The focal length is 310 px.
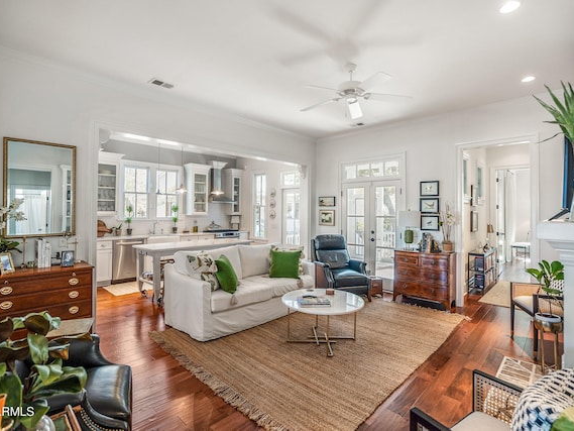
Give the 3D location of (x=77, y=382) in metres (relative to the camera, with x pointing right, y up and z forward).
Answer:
(-0.53, -0.42, 0.76)

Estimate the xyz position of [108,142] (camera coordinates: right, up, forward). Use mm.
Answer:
(-3650, 1481, 6126)

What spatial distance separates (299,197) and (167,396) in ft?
17.5

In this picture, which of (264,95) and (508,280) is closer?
(264,95)

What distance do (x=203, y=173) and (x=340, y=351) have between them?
5670 mm

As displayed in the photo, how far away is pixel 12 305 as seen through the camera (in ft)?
8.50

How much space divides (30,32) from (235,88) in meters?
2.00

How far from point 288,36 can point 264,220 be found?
18.2ft

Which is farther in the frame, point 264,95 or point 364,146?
point 364,146

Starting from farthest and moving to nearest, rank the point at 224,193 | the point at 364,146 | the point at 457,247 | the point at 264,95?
the point at 224,193
the point at 364,146
the point at 457,247
the point at 264,95

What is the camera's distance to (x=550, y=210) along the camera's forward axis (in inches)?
159

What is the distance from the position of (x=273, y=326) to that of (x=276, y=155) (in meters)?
3.12

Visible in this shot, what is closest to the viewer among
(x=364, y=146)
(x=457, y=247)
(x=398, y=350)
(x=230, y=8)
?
(x=230, y=8)

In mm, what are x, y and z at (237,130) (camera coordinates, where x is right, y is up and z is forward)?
(-811, 1378, 4953)

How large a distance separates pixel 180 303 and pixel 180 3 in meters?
2.93

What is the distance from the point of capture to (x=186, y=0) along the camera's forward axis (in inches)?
87.1

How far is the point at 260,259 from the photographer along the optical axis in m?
4.49

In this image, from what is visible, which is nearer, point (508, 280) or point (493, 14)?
point (493, 14)

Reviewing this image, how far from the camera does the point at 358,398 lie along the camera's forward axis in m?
2.30

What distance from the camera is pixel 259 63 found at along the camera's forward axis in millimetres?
3158

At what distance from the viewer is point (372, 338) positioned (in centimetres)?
339

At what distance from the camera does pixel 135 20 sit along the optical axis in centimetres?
244

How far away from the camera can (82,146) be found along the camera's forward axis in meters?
3.38
